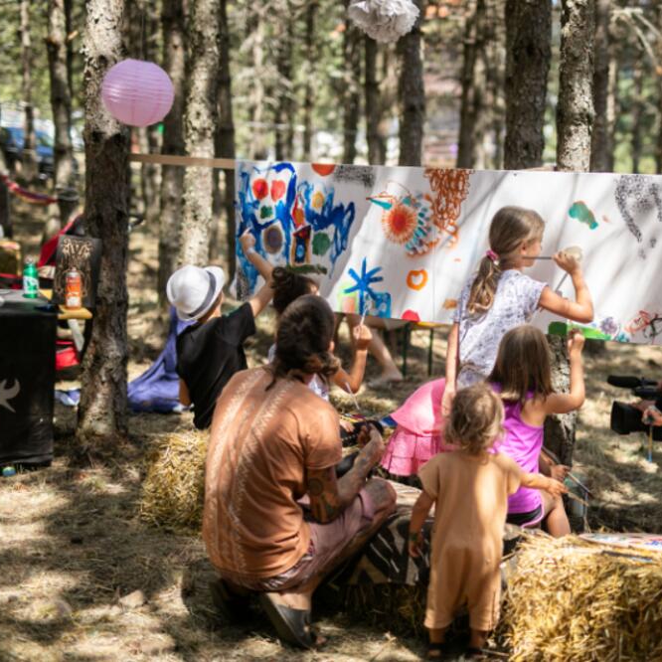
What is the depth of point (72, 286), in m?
6.852
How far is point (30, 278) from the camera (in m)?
7.516
